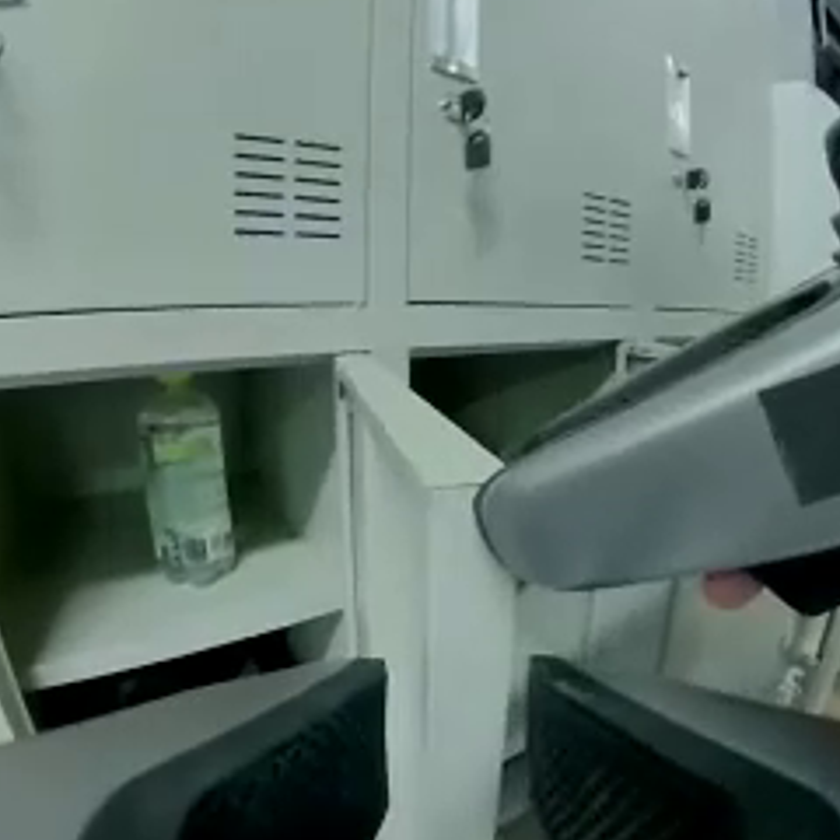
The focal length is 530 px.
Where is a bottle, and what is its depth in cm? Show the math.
Position in the image: (180, 484)
Endpoints: (146, 485), (230, 476)
Size in pixels = √((230 - 146)² + (485 - 476)²) = 84 px
Real size ≈ 7.1 cm
Distance = focal length × real size / size in pixels = 530 × 7.1 / 84 = 44.8 cm
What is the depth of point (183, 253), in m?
0.27
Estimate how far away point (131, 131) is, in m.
0.24
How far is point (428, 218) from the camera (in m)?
0.36
